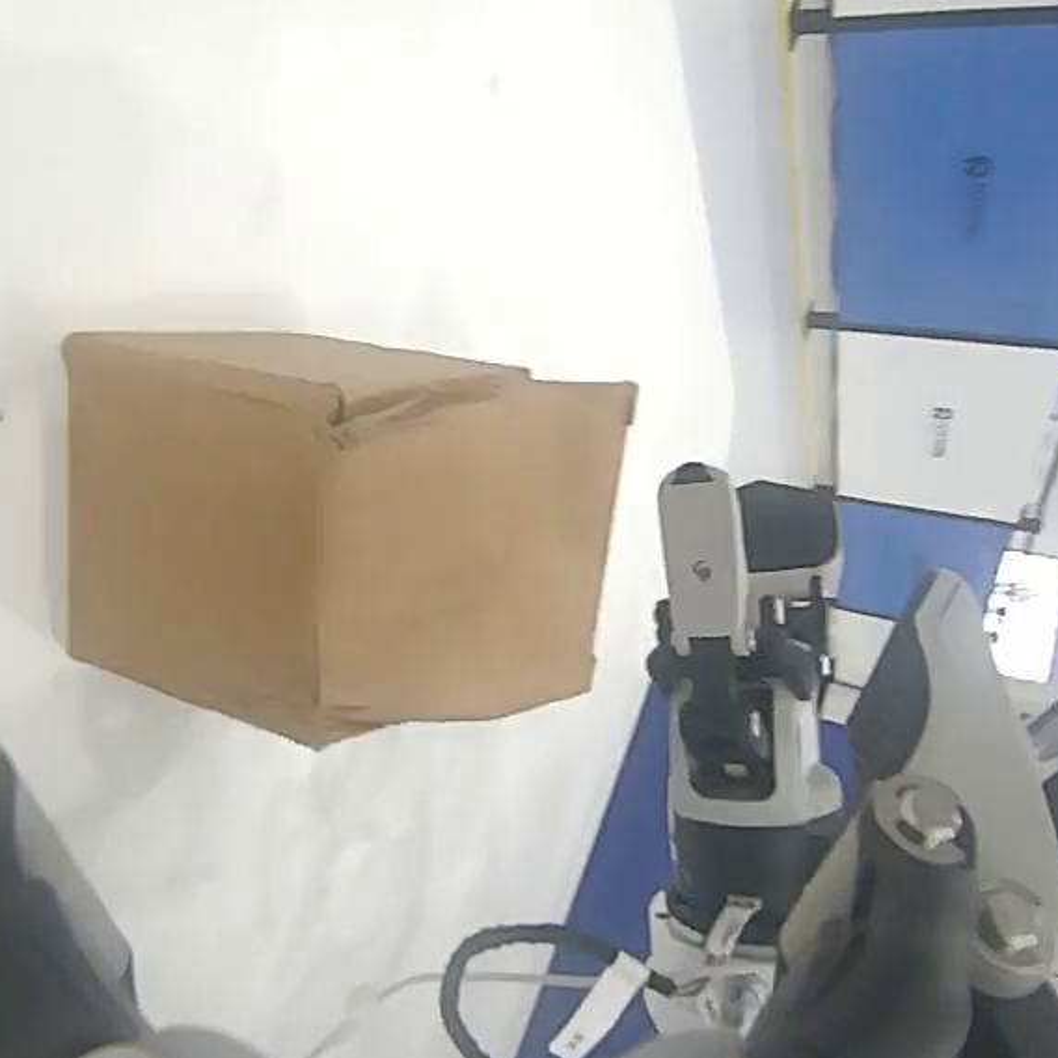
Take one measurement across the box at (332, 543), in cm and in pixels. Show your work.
True size: about 13.0 cm
Opposite edges: (68, 503), (600, 584)
Size in pixels = sqrt((600 - 68)^2 + (584 - 503)^2) = 538 px
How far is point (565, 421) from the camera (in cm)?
20.4
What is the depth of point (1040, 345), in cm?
358.4
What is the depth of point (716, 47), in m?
2.465
